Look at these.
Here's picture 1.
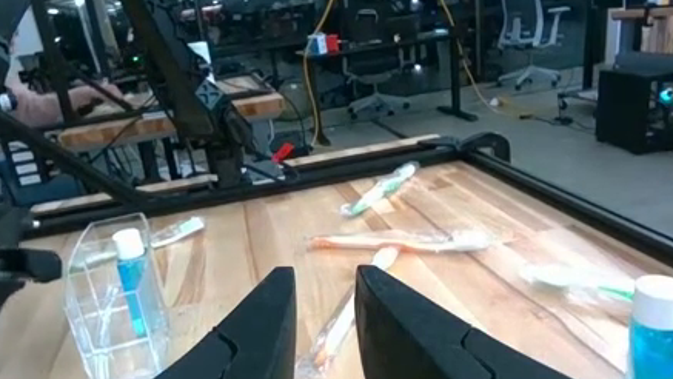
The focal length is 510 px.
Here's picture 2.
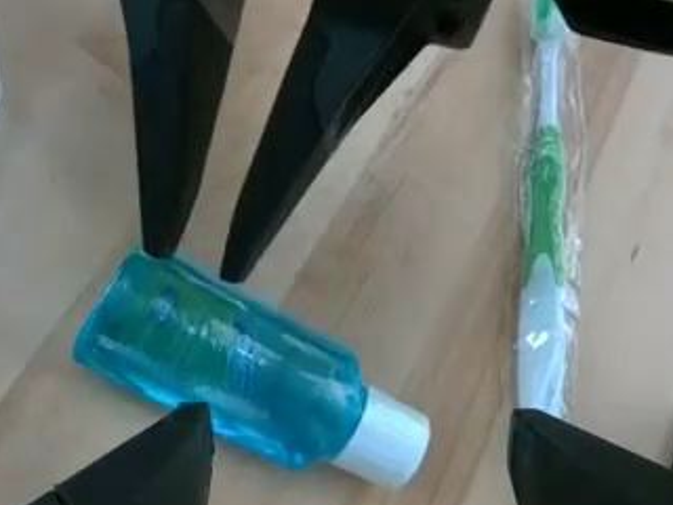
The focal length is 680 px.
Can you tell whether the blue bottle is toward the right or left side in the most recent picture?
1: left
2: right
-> 1: left
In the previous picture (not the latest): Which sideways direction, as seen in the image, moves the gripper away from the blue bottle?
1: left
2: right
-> 2: right
